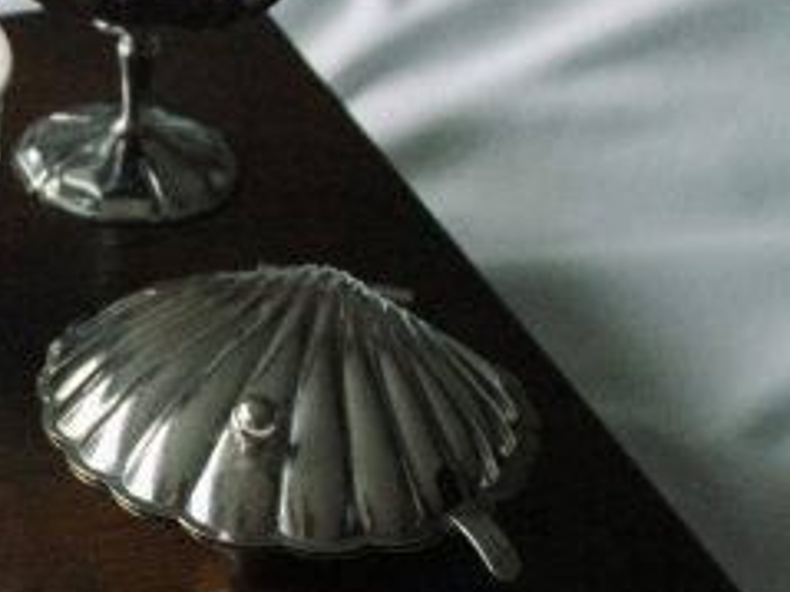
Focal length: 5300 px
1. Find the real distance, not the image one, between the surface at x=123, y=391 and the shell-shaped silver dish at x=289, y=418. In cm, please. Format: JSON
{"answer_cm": 4}
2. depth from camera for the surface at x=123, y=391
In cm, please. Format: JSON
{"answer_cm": 113}
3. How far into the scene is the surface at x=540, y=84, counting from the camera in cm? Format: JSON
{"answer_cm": 144}
